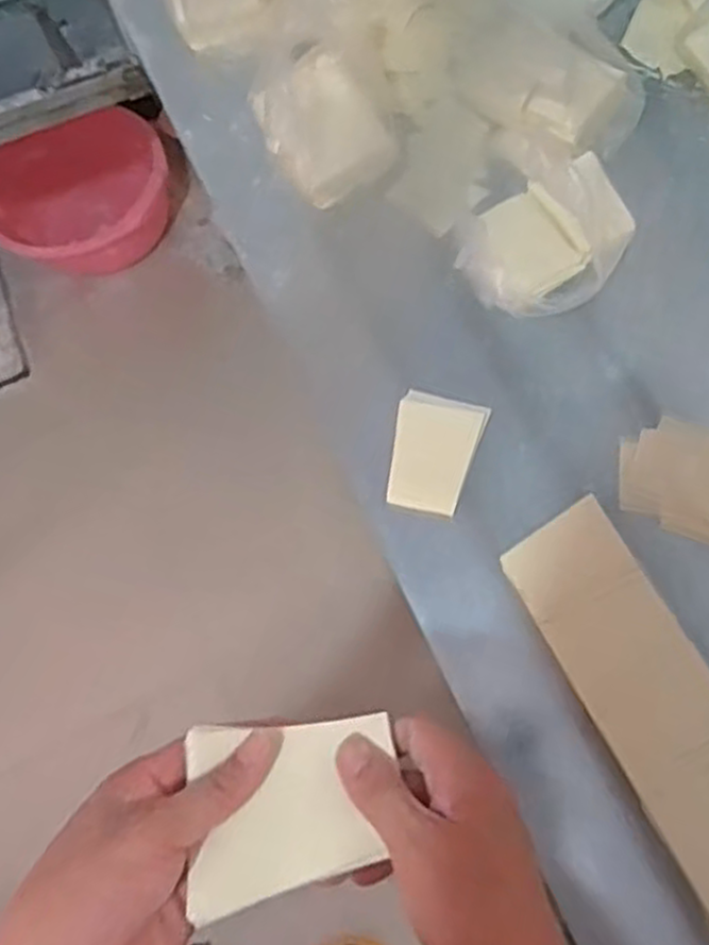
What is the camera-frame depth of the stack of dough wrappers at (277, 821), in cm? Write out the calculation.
Edges: (204, 725), (204, 928)
True size across the view ~ 10.6 cm
Apparent size = 928 - 725 = 203 px
Focal length ~ 780 px
Distance from the camera = focal length * true size / apparent size = 780 * 10.6 / 203 = 40.7 cm
